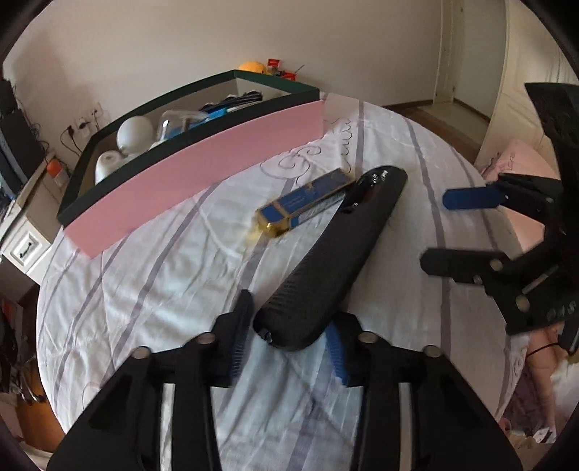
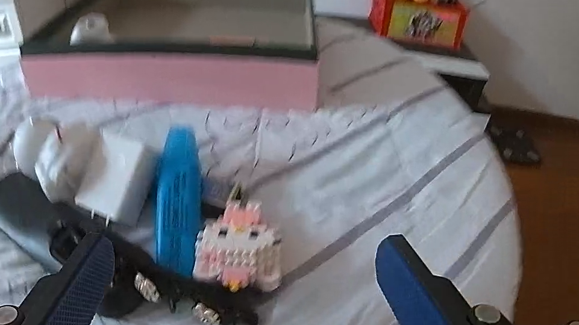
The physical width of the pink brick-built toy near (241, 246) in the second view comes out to 42 millimetres.
